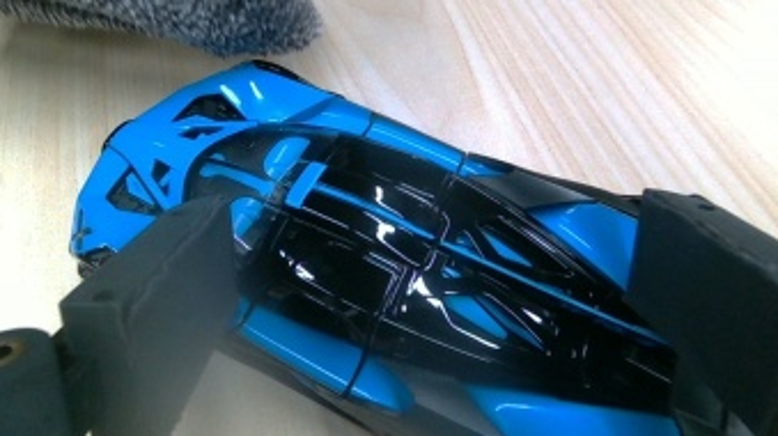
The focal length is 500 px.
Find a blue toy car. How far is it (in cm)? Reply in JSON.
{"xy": [434, 260], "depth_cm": 8.7}
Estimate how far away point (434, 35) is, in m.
0.17
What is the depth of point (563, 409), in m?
0.07
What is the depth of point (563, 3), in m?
0.19
